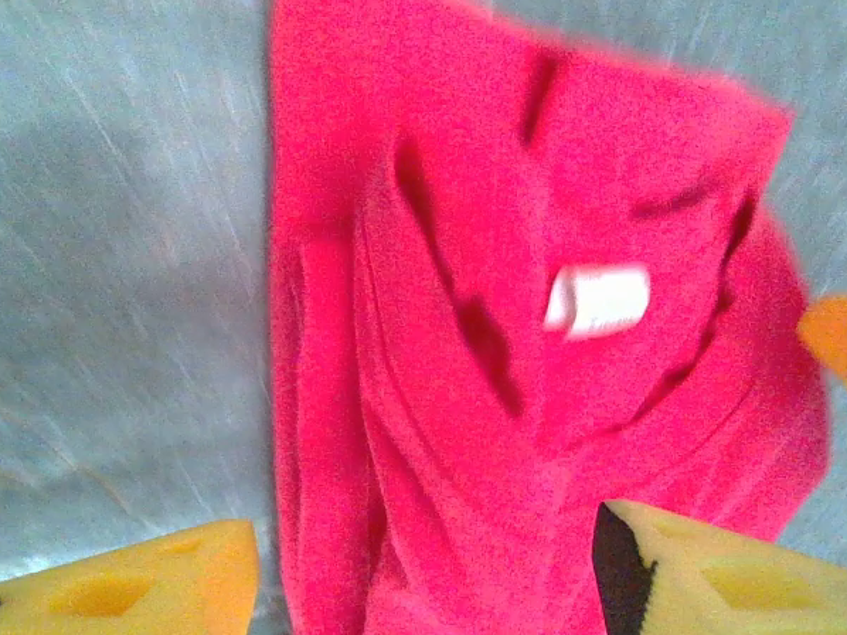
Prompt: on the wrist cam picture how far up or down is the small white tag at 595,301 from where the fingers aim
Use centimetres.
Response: up: 1.2 cm

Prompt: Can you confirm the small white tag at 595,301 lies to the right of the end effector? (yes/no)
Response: yes

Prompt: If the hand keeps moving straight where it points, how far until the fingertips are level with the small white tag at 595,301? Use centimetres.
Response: 7.1 cm

